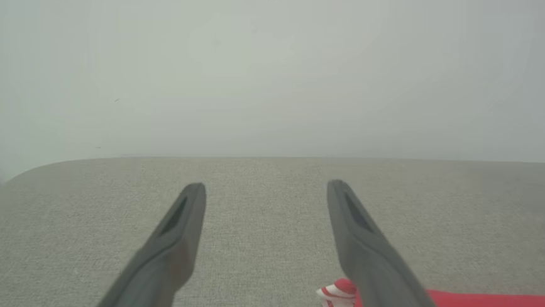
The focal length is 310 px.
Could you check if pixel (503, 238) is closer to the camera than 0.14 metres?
nope
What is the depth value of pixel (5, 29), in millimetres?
around 579 millimetres
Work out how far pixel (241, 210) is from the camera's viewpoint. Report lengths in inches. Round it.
around 14 inches
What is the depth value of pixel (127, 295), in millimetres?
around 64 millimetres
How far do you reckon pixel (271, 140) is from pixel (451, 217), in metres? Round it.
around 0.41 metres
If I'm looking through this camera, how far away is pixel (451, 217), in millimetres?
around 353 millimetres
